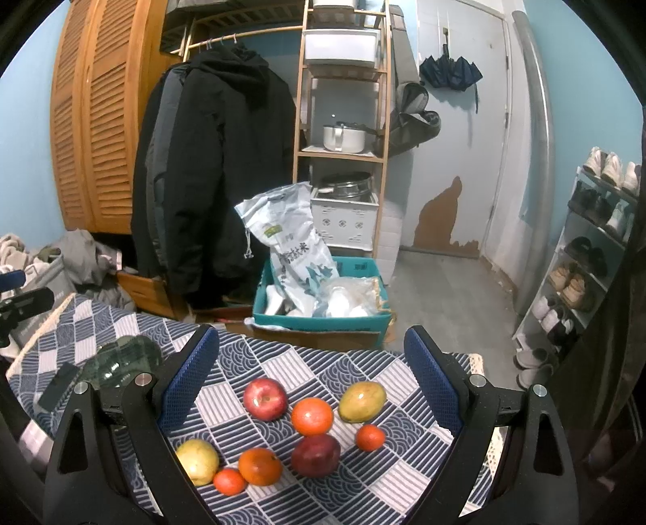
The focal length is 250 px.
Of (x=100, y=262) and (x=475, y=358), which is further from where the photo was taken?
(x=100, y=262)

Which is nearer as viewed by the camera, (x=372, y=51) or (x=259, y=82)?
(x=372, y=51)

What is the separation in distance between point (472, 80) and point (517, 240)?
1.054 metres

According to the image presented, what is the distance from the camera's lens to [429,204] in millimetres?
1510

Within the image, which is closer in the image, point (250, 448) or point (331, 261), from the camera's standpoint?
point (250, 448)

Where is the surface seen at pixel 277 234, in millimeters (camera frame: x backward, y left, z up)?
(-613, 87, 68)

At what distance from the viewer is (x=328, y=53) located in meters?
0.544

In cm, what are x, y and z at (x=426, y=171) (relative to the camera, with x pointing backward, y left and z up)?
(-140.5, -73.1, 57.8)

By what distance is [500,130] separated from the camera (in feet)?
3.750

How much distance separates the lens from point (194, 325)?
0.502m

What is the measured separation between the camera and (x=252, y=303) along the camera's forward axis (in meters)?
0.949

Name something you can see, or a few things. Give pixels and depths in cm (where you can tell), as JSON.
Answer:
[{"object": "bowl", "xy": [121, 360], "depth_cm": 39.3}, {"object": "teal crate", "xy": [323, 311], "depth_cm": 63.1}, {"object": "shoe rack", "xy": [586, 275]}]

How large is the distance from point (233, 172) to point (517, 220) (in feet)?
5.524

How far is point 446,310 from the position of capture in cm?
114.9

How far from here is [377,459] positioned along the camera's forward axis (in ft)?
0.949

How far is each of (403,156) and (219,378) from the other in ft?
3.449

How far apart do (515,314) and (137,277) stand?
1.968 metres

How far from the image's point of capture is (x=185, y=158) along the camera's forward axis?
0.553 metres
